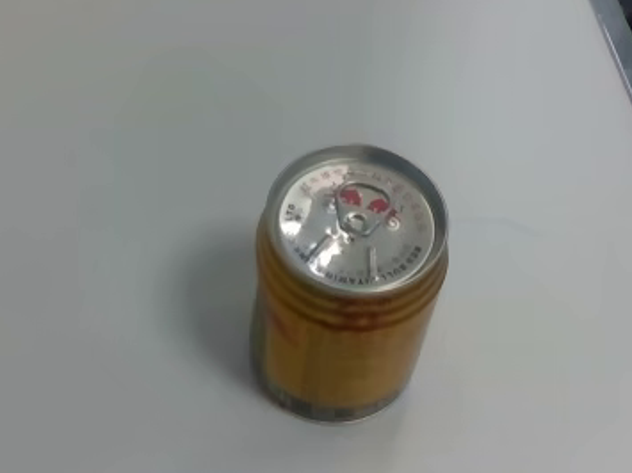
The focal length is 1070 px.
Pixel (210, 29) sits 20.5 in from the camera.
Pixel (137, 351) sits 16.3 in from the camera.
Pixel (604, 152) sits 19.3 in from the camera.
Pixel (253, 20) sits 20.7 in from the camera.
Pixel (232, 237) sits 17.7 in from the camera.
